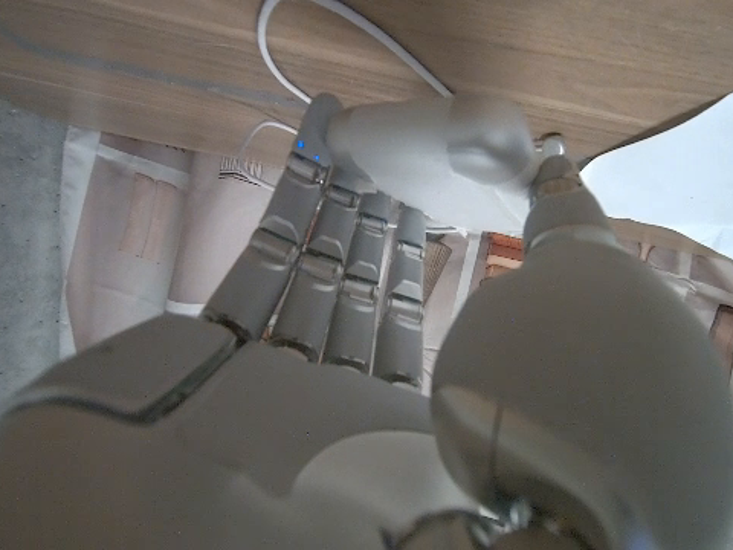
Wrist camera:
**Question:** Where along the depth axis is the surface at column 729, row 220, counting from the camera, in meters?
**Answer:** 0.327

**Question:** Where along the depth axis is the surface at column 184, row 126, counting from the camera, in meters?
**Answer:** 0.445

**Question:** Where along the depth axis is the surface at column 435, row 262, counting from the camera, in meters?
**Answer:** 0.576

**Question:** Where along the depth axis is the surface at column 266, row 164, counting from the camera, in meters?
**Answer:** 0.561

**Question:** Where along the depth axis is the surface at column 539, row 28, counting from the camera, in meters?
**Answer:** 0.160

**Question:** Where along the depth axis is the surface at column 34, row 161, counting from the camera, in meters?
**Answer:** 0.560

